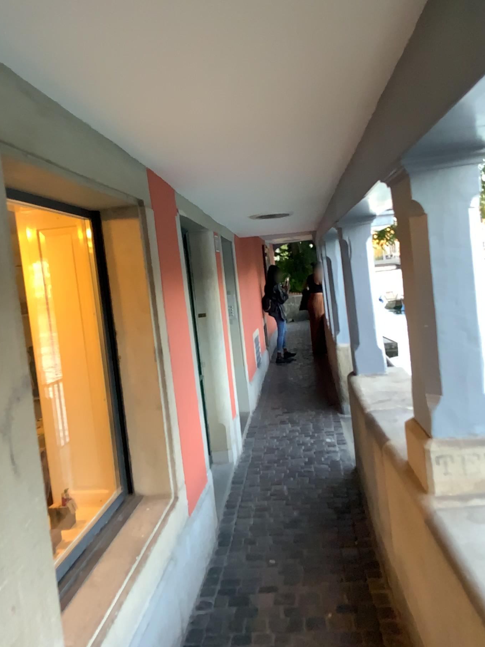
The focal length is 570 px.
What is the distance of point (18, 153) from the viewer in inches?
56.2

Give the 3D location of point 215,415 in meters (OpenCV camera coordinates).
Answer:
(-0.21, 0.74, 4.55)

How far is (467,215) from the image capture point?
6.05 feet

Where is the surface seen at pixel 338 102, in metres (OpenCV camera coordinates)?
(0.34, -0.78, 1.98)

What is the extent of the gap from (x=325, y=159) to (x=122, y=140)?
112 cm

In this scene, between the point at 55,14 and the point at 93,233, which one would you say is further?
the point at 93,233

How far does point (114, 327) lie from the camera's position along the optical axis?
103 inches

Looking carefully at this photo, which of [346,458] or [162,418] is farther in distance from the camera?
[346,458]

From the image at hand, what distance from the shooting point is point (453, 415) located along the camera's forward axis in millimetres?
1930

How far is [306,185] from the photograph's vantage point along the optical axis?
3.54 m

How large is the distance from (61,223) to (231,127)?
1.03 meters

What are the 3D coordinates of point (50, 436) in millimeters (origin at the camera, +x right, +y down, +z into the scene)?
(-960, 566, 2834)

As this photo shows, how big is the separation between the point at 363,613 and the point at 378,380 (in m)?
1.54

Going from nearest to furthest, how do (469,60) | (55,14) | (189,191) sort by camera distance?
(469,60)
(55,14)
(189,191)

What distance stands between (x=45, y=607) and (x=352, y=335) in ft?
11.1

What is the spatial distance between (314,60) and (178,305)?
5.54ft

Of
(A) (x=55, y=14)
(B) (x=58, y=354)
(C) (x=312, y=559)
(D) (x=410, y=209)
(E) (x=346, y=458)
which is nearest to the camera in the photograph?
(A) (x=55, y=14)

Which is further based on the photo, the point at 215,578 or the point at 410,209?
the point at 215,578

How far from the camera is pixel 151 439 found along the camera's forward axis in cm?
269

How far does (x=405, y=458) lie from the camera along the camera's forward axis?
7.05 feet

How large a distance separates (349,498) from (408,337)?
78.9 inches

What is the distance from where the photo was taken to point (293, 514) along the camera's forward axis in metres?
3.59

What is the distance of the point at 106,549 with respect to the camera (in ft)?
7.09
